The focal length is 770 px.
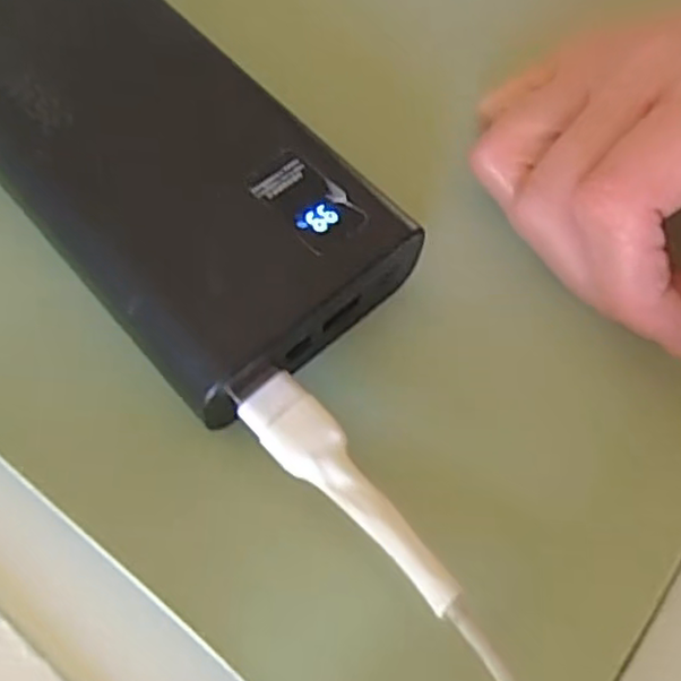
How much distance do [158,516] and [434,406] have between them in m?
0.069

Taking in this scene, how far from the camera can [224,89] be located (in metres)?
0.188

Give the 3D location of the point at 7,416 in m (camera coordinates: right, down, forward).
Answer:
(-0.075, 0.017, 0.171)

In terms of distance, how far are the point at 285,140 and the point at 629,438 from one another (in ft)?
0.357

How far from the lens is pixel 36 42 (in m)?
0.191

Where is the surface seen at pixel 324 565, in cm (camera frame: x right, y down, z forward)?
(-0.4, 4.6, 16.4)

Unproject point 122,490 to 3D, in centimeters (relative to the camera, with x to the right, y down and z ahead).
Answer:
(-4.7, 3.2, 16.6)

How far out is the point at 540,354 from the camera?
0.661 feet

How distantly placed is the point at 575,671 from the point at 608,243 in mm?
88

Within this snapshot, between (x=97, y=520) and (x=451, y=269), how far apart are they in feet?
0.358

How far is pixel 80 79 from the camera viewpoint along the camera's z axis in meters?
0.187

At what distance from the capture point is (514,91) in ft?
0.696

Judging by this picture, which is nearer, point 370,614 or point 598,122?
point 370,614

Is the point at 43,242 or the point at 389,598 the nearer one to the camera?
the point at 389,598

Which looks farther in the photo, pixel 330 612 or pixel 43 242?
pixel 43 242

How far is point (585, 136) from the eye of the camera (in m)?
0.187

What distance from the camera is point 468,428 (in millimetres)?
188

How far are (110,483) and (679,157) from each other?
0.140 metres

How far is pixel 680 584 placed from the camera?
170mm

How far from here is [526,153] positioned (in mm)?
195
